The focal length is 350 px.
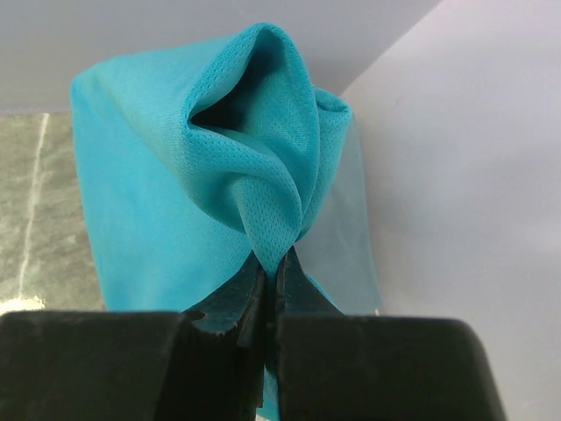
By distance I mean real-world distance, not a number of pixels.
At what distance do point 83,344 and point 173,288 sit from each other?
0.507ft

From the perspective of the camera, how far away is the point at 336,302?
1.254 ft

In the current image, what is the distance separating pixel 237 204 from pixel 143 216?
3.66 inches

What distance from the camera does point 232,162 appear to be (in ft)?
0.363

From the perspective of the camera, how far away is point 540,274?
0.292 metres

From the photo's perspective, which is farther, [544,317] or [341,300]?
[341,300]

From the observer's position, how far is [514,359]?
325mm

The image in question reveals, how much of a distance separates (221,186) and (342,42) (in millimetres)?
306

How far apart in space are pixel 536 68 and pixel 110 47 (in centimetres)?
34.7

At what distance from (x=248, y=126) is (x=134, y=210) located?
10.2 cm

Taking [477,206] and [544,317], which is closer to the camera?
[544,317]

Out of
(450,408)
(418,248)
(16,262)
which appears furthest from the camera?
(418,248)

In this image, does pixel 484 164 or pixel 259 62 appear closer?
pixel 259 62

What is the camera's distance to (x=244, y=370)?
56 mm

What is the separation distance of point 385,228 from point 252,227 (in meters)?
0.364

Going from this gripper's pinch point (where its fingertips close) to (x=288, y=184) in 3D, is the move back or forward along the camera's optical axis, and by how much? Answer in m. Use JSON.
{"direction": "back", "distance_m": 0.032}

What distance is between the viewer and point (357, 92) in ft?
1.520

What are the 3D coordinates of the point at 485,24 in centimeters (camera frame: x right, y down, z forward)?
(17.3, -16.1, 29.8)

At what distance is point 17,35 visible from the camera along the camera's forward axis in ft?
0.818

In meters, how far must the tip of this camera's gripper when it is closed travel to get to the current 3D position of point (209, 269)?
0.034

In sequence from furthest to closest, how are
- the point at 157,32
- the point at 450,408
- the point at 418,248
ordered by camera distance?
the point at 418,248 > the point at 157,32 > the point at 450,408

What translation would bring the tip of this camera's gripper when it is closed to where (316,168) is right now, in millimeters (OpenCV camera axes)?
(16, -33, -21)

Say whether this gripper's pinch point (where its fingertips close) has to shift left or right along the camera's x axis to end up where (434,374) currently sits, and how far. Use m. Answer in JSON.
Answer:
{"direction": "right", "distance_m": 0.018}

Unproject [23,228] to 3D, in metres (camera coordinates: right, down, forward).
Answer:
(-0.248, 0.018, 0.320)

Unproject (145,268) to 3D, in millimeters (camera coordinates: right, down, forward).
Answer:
(-80, 34, 194)

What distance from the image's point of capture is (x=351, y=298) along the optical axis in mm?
392

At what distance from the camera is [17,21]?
0.238 m
